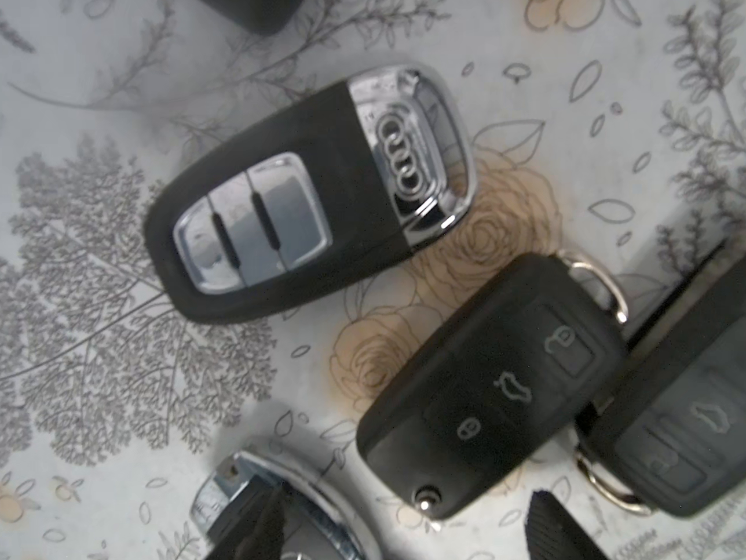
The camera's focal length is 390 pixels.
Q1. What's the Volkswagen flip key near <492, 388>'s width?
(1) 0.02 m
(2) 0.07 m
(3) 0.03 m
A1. 3

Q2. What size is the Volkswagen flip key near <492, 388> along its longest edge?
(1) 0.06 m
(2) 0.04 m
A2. 1

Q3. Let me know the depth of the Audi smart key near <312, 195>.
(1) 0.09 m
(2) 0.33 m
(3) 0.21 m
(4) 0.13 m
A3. 1

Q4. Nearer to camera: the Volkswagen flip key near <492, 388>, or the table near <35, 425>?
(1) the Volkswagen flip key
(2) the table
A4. 1

